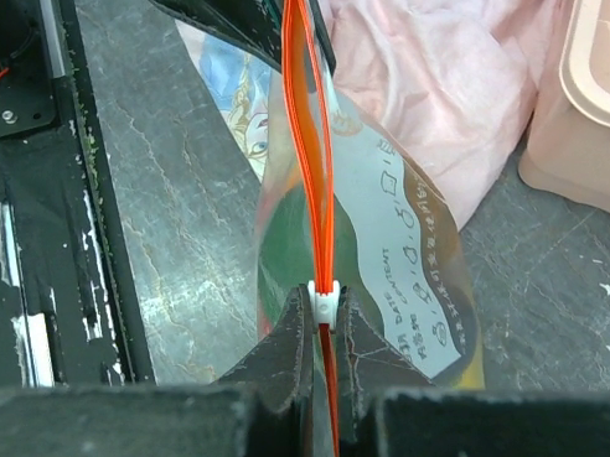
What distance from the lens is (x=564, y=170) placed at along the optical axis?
1.112 feet

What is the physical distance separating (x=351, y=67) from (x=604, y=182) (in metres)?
0.216

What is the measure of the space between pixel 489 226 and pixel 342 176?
242 mm

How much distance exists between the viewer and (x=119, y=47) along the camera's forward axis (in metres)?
0.454

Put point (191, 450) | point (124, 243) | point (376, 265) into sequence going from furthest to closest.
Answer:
point (124, 243) > point (376, 265) > point (191, 450)

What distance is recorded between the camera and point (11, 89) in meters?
0.430

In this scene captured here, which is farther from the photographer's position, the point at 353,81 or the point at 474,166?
the point at 353,81

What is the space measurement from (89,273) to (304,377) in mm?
344

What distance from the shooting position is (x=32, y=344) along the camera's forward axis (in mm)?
363

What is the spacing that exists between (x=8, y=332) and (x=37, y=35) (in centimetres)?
26.3

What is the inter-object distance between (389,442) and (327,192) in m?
0.116

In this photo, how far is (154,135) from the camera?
0.421m

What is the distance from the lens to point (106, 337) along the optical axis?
366mm

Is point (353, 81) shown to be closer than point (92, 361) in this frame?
No

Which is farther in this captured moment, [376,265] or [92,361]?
[92,361]

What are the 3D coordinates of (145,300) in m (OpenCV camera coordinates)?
(-0.121, 0.055, 0.374)

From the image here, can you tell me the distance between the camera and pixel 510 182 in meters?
0.396

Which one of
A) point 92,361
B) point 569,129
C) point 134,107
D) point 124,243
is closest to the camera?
point 569,129

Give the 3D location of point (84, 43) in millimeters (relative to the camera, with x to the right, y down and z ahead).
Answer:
(-201, -169, 456)

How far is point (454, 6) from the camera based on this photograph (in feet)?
1.373

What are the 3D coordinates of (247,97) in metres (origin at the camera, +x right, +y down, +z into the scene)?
(-0.049, -0.112, 0.418)

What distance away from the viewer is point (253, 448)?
3.5 cm

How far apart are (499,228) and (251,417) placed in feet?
1.264
